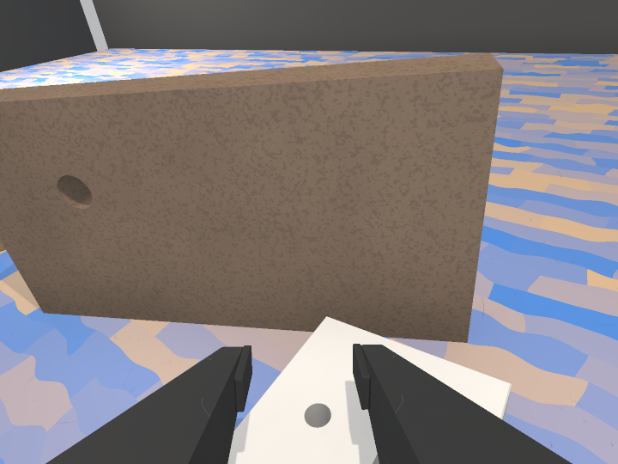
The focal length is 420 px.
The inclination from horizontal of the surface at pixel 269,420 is 0 degrees.
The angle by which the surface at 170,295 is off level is 90 degrees.
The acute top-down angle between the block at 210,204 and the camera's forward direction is 75 degrees.
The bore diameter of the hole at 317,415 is 0.008 m.
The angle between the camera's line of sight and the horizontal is 32 degrees.
